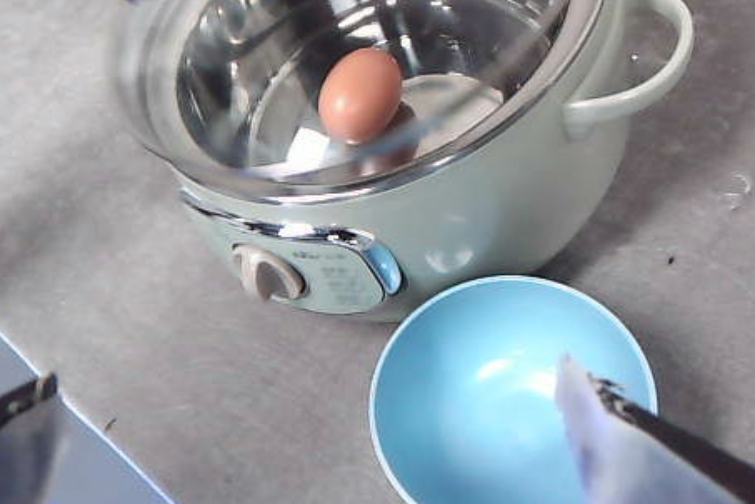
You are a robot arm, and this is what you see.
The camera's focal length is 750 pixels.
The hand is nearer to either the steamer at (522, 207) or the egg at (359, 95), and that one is the steamer.
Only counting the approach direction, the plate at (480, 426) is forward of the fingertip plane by 0.20 m.
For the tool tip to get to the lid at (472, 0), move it 0.09 m to the right, 0.05 m up and 0.35 m forward.
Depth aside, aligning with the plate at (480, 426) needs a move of 0.08 m to the right and 0.14 m down.
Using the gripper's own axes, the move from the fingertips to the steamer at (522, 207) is 0.09 m to the right, 0.03 m down and 0.21 m forward.
